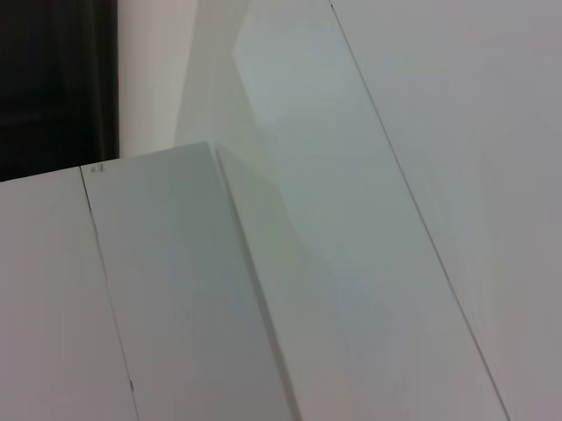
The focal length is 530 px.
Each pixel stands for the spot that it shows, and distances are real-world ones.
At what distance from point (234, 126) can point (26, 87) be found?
2.865 meters

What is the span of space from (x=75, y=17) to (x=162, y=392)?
8.099 feet

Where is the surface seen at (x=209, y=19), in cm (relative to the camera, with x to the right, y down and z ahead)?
(-17.9, -44.6, 123.5)

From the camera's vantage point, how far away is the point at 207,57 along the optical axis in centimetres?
132.3

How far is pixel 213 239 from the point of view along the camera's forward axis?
4.742 ft

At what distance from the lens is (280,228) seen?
44.56 inches

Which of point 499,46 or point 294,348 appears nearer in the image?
point 499,46

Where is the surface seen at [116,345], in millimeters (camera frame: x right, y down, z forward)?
(-432, 336, 1354)

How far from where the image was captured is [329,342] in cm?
100.1

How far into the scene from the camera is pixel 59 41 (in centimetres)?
324.1

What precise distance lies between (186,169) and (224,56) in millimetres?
407

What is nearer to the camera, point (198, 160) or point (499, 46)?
point (499, 46)

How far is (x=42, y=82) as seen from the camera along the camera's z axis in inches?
139.08

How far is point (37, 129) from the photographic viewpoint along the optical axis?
12.795 feet

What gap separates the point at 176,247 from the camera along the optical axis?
143.5cm

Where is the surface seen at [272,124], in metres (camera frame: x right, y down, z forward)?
(-0.027, -0.168, 1.006)

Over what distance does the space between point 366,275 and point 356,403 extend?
0.275 m

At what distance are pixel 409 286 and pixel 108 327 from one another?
92.2cm

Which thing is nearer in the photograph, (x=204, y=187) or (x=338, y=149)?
(x=338, y=149)

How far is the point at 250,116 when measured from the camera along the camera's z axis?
1.135 meters

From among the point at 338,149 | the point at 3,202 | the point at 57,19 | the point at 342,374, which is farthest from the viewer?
the point at 57,19

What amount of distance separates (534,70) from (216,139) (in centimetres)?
105.2

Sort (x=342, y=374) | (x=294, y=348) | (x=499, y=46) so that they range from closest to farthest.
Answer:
(x=499, y=46)
(x=342, y=374)
(x=294, y=348)
